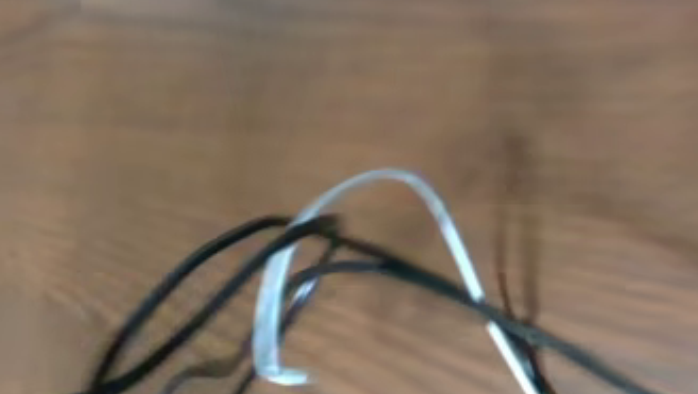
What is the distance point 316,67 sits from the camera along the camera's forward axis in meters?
0.384

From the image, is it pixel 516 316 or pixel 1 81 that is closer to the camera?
pixel 516 316

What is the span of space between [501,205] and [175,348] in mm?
237

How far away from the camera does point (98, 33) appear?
1.821 feet

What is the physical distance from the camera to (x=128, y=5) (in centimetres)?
53.1

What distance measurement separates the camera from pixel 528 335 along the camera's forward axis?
0.276 metres

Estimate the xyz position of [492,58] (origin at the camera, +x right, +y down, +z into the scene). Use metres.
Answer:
(0.064, -0.061, 0.311)

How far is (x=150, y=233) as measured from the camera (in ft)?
1.526

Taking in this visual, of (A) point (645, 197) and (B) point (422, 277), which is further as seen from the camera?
(B) point (422, 277)

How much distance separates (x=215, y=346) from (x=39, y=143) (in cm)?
30.1

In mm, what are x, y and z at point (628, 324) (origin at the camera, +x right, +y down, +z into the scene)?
(103, 47, 251)

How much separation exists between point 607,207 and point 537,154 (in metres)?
0.038

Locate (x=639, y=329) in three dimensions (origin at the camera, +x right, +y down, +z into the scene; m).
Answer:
(0.106, 0.048, 0.249)

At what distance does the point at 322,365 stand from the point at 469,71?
16.0 cm

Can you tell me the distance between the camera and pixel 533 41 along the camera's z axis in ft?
0.979

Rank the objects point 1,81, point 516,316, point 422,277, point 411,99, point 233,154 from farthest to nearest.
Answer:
point 1,81, point 233,154, point 411,99, point 422,277, point 516,316

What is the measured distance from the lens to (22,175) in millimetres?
610

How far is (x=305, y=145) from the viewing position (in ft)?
1.244

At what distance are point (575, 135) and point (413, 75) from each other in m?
0.090

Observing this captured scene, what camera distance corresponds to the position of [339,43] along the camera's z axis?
0.376 m

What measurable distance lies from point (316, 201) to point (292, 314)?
6.1 cm

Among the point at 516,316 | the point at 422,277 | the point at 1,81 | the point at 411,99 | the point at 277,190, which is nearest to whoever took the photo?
the point at 516,316

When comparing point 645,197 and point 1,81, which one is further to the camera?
point 1,81
